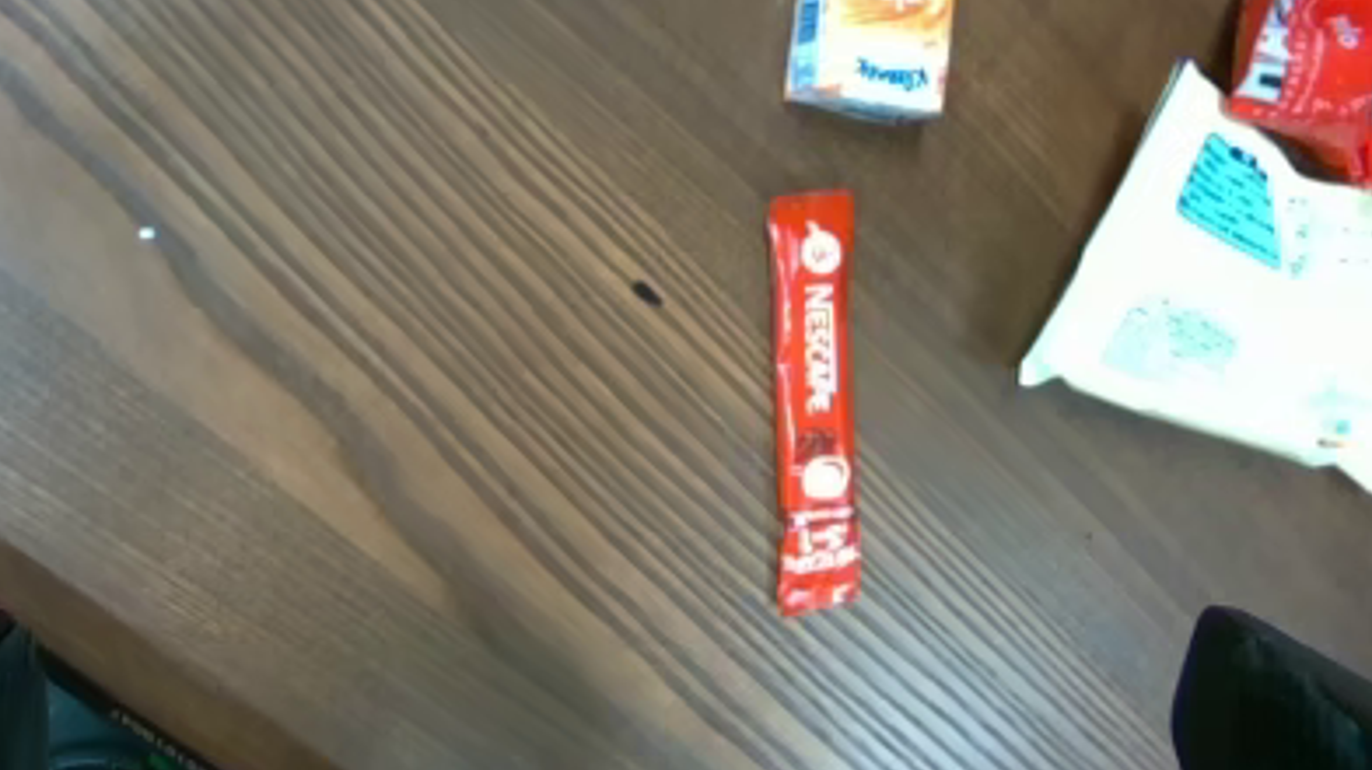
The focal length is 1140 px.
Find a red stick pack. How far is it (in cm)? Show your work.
Pixel: (813, 218)
Edges: (811, 194), (819, 607)
Size in pixels = sqrt((819 - 811)**2 + (607 - 194)**2) = 413 px
Actual size ~ 15.5 cm
Depth = focal length * actual size / size in pixels = 1140 * 15.5 / 413 = 42.8 cm
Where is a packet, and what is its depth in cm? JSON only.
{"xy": [1366, 54], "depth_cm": 44.5}
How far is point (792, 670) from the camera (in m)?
0.43
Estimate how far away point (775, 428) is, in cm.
42.3
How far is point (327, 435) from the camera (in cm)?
37.7
